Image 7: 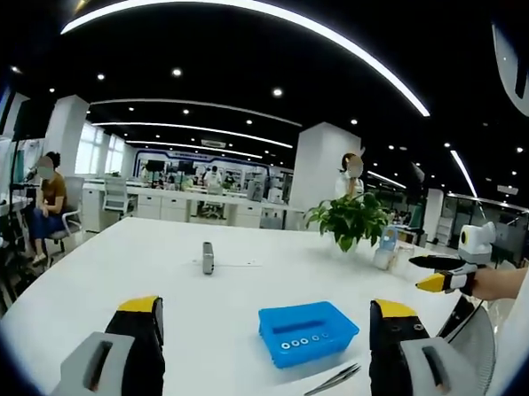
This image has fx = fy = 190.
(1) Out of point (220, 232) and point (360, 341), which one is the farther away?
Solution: point (220, 232)
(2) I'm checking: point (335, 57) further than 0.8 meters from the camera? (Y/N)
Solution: Y
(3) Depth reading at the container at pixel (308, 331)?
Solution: 0.31 meters
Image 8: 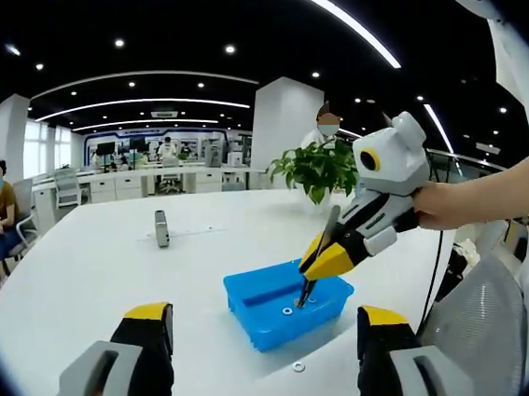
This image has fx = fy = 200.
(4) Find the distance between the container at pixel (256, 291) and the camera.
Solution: 0.30 meters
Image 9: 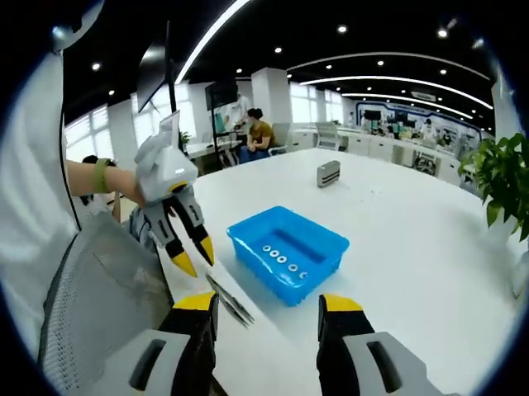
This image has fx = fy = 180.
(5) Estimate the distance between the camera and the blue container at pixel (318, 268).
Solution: 0.20 meters
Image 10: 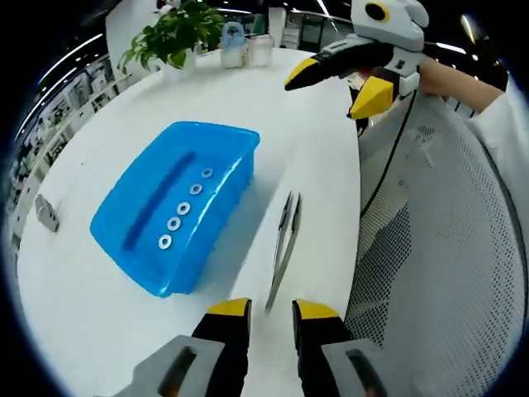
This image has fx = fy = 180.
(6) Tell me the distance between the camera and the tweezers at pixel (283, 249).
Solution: 0.16 meters
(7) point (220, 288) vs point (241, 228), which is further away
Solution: point (241, 228)
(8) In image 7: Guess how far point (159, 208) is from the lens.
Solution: 2.38 meters
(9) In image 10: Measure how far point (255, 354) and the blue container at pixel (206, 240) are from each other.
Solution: 0.11 meters
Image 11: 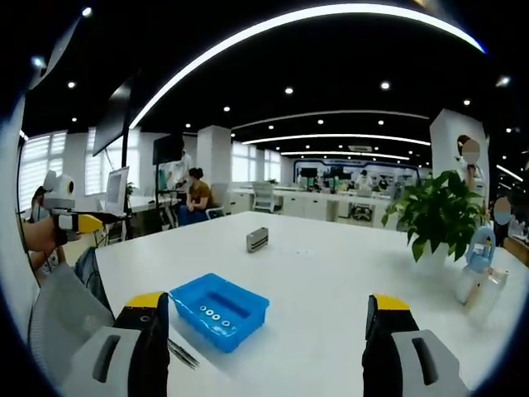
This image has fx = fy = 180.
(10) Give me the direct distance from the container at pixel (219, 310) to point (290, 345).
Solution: 0.16 meters
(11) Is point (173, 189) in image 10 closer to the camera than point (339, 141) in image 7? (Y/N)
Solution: Y
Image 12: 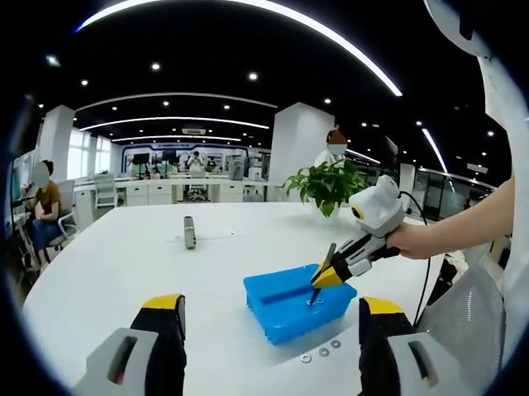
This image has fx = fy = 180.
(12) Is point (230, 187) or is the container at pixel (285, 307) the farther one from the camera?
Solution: point (230, 187)
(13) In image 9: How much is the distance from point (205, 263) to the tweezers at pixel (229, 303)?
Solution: 0.10 meters
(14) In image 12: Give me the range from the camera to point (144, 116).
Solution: 3.24 meters
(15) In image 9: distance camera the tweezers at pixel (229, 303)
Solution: 0.22 meters
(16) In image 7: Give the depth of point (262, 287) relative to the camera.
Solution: 0.49 meters
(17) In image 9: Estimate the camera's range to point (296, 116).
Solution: 4.70 meters
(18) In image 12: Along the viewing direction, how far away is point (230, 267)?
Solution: 0.40 meters
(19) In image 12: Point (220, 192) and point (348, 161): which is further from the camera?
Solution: point (220, 192)
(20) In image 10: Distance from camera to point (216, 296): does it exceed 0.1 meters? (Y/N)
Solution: Y
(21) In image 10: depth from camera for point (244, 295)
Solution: 0.14 meters
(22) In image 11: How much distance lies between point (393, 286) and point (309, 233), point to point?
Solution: 0.54 meters
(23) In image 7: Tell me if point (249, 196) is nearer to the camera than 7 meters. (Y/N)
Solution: Y
